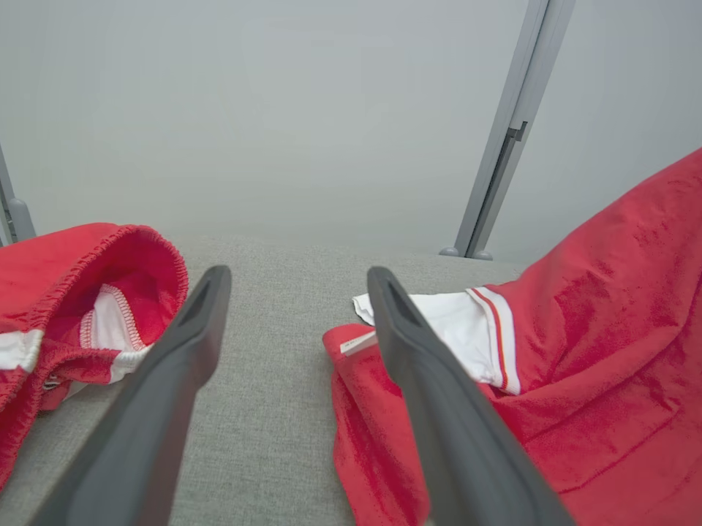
The spot at (98, 331) or the spot at (298, 164), which one's closer? Reply in plain English.
Answer:
The spot at (98, 331) is nearer the lens.
Check the photo: how much farther is the spot at (229, 204) than the spot at (145, 484) (centimeters)? Reply in plain English.
Answer:
Approximately 68.9cm.
Identify the one closer to the camera: the spot at (85, 37) or the spot at (594, 201). Reply in plain English.
Answer:
That's the spot at (85, 37).
Find the distance between the spot at (229, 204) and the spot at (298, 164). Use centimeters. Reply in plain English.
Answer:
About 17.3cm, straight-line.
In this picture, how far from the camera is the spot at (137, 129) (centimeters)? Reply in plain English.
Answer:
66.1cm or so.
Estimate, in the real 3D scene, the distance from the spot at (594, 201) to the spot at (137, 129). Use centimeters. Reply in plain English.
Answer:
91.0cm or so.
